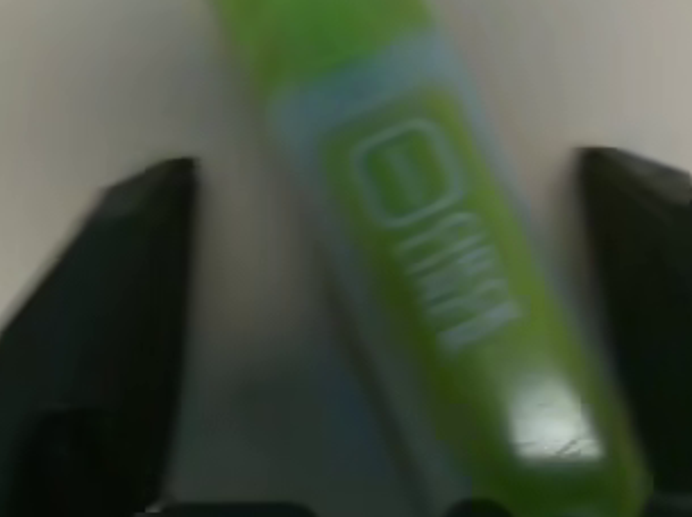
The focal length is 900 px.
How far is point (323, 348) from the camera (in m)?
0.118
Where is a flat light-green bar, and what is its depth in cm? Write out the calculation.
Location: (350, 62)
Endpoints: (322, 244), (501, 167)
Span in the image = √((501 - 322)² + (244 - 167)²) = 195 px
Real span ≈ 2.5 cm
Depth = focal length · real span / span in the image = 900 · 2.5 / 195 = 11.5 cm
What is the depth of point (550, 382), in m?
0.102
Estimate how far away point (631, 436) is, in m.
0.102
